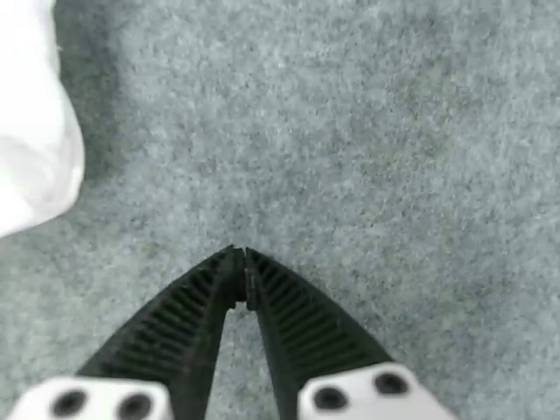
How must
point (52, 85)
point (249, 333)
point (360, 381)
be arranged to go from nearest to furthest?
point (360, 381) < point (52, 85) < point (249, 333)

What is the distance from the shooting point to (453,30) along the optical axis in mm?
133

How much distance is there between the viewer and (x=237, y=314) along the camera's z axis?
132 mm

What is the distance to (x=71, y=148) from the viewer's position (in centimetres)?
10.9

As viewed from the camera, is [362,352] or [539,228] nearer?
[362,352]

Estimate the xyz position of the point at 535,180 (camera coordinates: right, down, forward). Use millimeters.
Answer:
(96, -9, 148)

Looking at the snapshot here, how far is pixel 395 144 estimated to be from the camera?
0.442 ft

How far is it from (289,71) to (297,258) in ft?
0.198

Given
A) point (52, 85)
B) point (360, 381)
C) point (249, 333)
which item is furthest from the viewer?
point (249, 333)

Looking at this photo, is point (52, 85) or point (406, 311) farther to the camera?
point (406, 311)

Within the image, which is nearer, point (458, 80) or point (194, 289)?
point (194, 289)

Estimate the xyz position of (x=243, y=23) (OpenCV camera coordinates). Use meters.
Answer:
(-0.009, -0.054, 0.120)

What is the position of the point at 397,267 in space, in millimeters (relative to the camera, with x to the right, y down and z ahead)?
(44, 22, 141)

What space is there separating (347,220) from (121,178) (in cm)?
7.4

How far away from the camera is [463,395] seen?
155mm

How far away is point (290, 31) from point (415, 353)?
0.120 m

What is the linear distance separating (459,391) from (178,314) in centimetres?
11.9

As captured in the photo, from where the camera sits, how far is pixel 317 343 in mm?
90

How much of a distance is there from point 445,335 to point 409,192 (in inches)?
2.25

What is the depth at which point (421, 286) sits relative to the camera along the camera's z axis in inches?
5.69

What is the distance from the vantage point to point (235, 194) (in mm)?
126

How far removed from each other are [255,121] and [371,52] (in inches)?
1.72

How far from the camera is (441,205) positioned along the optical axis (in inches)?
5.58
